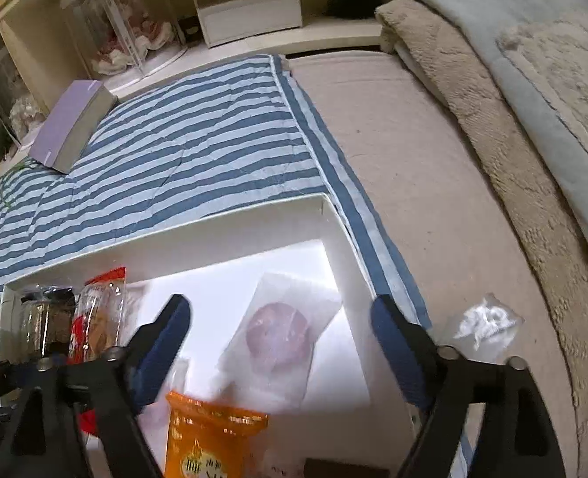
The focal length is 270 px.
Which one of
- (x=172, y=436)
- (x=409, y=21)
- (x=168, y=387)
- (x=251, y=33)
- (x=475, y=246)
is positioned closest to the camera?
(x=172, y=436)

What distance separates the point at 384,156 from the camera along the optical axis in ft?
0.803

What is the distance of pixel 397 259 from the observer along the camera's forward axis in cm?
19.3

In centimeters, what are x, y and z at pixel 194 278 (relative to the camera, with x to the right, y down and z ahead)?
(-7.2, 3.0, 18.7)

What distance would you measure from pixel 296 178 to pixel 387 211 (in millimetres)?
82

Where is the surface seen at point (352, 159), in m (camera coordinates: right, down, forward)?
(0.055, -0.074, 0.244)

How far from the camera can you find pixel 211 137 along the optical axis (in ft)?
0.814

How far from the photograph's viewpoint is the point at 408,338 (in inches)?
3.15

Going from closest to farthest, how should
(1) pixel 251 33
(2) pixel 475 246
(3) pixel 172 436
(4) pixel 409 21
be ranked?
(3) pixel 172 436 < (2) pixel 475 246 < (4) pixel 409 21 < (1) pixel 251 33

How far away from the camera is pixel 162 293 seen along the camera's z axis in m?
0.182

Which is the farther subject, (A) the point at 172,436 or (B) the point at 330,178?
(B) the point at 330,178

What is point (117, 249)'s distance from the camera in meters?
0.157

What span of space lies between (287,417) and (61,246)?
26.4cm

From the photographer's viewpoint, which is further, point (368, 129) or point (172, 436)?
point (368, 129)

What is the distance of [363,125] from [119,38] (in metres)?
0.394

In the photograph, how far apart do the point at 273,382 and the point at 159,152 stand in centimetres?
23.8

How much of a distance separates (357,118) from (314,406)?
10.69 inches

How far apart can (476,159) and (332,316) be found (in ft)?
0.765

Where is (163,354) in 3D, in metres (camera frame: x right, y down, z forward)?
(-0.044, 0.040, 0.079)

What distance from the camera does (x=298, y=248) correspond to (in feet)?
0.630

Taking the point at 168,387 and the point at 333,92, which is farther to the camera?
the point at 333,92

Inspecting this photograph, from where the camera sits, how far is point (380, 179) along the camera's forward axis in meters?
0.233

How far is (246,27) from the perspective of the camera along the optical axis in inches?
13.26
